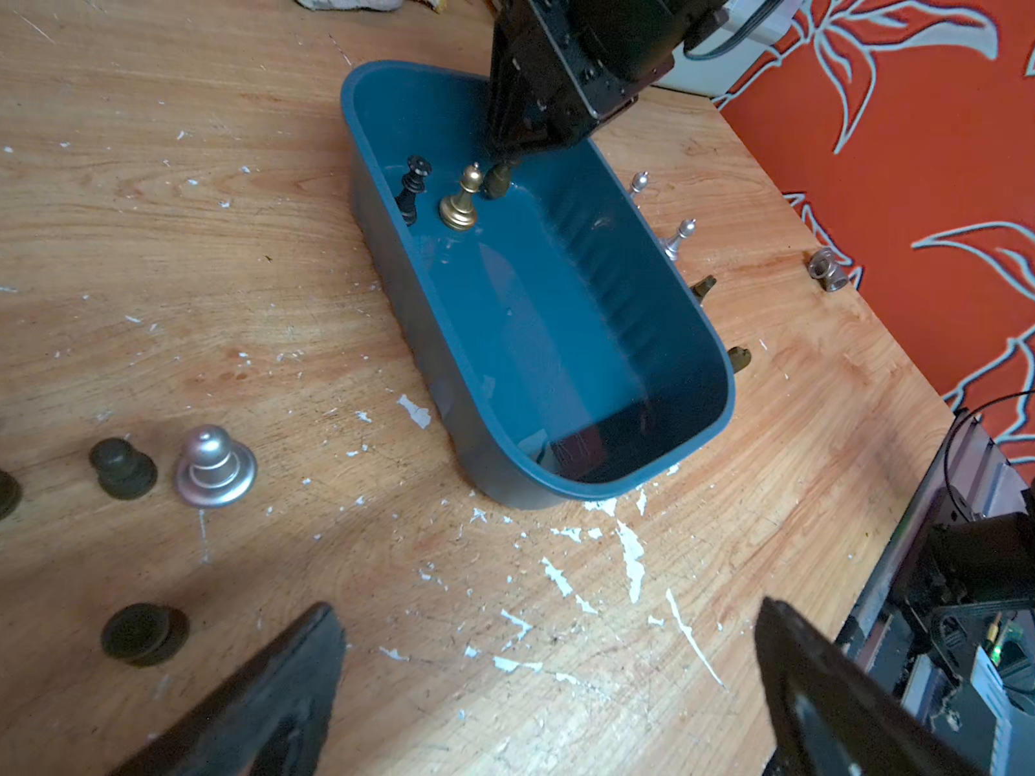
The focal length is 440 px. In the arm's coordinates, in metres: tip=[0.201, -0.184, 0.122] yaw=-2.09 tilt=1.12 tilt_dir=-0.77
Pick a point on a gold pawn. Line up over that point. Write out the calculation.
Gold pawn: at (457, 208)
Spot straight below the gripper: (422, 652)
Offset right in the image ≈ -0.019 m (as if seen from straight overhead; perspective puts the point's pixel right of the landing spot)
Offset up in the image ≈ 0.231 m
Image right, in the arm's axes = (cos(yaw), sin(yaw)) = (cos(-2.09), sin(-2.09)) = (-0.496, -0.868)
Image up, in the arm's axes = (-sin(yaw), cos(yaw)) = (0.868, -0.496)
Move = offset right * image right + offset up * image up = -0.019 * (-0.496, -0.868) + 0.231 * (0.868, -0.496) = (0.210, -0.098) m
New position = tip + move = (0.201, -0.184) + (0.210, -0.098) = (0.411, -0.282) m
Length of the move = sqrt(0.210^2 + (-0.098)^2) = 0.232 m
Lined up before the move (within 0.02 m)? 0.232 >= 0.02, so no
